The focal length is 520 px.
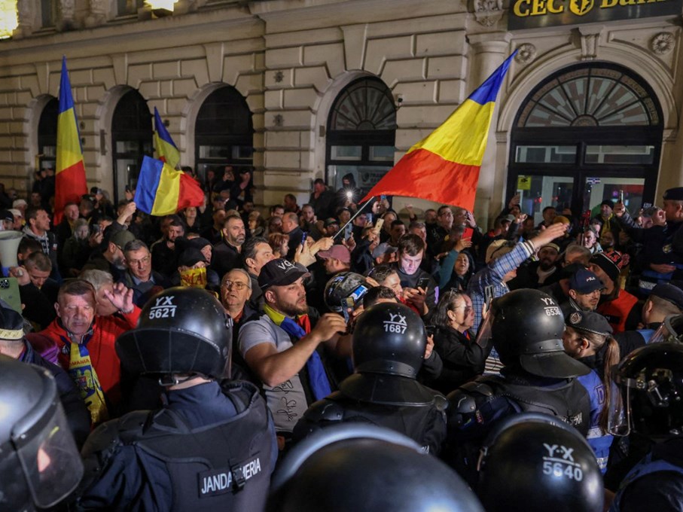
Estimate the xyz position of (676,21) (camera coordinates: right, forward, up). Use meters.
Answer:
(5.34, 8.61, 3.75)

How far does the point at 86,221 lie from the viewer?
7.28 m

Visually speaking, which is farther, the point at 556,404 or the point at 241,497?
the point at 556,404

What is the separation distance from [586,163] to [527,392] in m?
8.72

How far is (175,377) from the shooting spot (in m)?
1.74

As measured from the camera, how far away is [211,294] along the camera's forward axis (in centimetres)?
202

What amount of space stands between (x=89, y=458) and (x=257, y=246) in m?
3.20

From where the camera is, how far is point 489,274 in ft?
13.3

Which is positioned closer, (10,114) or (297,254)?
(297,254)

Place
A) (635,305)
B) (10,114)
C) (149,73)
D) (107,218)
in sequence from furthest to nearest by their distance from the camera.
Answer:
1. (10,114)
2. (149,73)
3. (107,218)
4. (635,305)

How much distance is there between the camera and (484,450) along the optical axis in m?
1.53

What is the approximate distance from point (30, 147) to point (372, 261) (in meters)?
15.2

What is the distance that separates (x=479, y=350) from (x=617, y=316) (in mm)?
2079

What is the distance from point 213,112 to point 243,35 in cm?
215

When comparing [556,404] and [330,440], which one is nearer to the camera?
[330,440]

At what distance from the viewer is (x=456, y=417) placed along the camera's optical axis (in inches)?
87.9

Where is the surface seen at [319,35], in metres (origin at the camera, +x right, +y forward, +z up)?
(-0.49, 11.41, 4.82)

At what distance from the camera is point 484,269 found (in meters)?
4.13

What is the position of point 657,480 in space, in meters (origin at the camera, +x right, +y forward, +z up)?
(0.98, 1.66, -0.69)

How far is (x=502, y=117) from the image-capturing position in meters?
10.1

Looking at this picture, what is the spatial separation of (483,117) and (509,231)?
311 centimetres

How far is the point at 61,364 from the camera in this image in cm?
291

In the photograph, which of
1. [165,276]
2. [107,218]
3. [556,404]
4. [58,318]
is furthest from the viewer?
[107,218]
